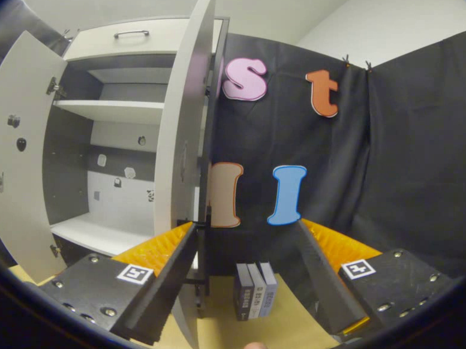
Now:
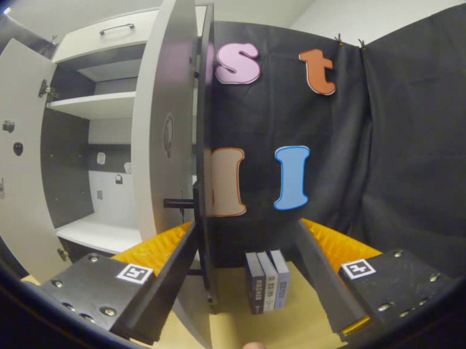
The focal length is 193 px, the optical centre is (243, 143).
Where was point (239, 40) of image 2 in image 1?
[249, 55]
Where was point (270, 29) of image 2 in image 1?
[280, 46]
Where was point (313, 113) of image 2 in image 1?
[314, 134]
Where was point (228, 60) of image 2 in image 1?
[236, 75]
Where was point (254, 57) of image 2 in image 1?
[262, 74]
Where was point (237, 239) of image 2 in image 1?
[229, 250]
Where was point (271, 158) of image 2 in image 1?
[269, 176]
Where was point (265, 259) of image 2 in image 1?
[255, 271]
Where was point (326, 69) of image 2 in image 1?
[331, 90]
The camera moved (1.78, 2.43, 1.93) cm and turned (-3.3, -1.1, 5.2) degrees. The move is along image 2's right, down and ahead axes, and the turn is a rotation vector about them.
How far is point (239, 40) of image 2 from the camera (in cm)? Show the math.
Same point in image 1: (249, 55)
Lens distortion: too large to triangulate
Depth ≈ 78.6 cm
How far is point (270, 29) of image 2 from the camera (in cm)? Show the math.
Same point in image 1: (280, 46)
Lens distortion: too large to triangulate
Depth ≈ 82.3 cm
